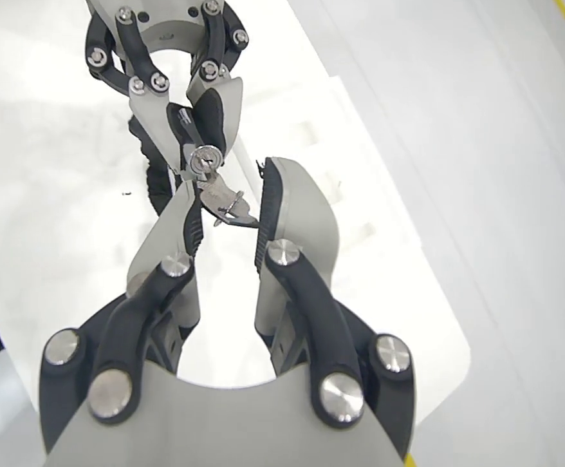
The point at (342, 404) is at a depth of 6.3 cm.
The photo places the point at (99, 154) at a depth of 38.6 cm.
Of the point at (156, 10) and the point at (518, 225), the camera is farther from the point at (518, 225).
